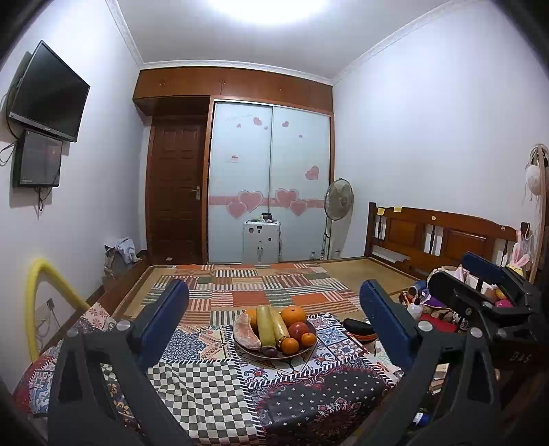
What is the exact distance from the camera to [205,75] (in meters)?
1.98

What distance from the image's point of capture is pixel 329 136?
2500 millimetres

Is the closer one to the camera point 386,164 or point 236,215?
point 386,164

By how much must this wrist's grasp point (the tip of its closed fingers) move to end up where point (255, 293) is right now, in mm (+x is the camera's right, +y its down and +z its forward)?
(-108, 359, 969)

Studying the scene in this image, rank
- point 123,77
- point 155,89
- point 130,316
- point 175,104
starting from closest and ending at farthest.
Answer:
point 130,316
point 123,77
point 155,89
point 175,104

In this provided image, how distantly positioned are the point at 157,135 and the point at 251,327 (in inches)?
118.59

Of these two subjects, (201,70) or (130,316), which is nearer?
(130,316)

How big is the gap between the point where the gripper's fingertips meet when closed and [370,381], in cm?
36.4

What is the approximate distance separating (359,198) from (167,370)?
2.14m

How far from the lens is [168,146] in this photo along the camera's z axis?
256.4 centimetres

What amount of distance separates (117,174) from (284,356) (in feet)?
7.82

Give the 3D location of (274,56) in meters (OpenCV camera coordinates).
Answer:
(-0.005, -1.908, 1.898)

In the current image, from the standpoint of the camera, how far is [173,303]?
3.72 inches

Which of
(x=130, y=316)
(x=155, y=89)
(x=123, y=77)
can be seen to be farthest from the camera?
(x=155, y=89)

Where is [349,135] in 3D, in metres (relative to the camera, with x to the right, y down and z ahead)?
(0.850, -0.990, 2.180)

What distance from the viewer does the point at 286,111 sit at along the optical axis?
2.33 m

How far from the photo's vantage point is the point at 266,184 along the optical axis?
2.38 metres

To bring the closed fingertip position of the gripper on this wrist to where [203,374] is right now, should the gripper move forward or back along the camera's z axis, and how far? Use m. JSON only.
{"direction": "forward", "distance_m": 0.184}

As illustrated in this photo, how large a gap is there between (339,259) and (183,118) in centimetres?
272.3

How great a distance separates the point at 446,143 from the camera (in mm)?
1007

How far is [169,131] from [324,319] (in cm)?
301.5

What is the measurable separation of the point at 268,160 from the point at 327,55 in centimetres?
146.9

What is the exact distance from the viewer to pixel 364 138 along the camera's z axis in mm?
1906

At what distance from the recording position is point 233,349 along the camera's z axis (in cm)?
41.1

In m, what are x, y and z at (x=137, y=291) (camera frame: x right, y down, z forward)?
(-0.765, 0.393, 0.944)

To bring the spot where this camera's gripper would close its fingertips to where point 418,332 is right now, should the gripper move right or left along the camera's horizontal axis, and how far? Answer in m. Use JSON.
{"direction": "right", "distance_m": 0.062}

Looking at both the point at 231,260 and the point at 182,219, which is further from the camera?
the point at 182,219
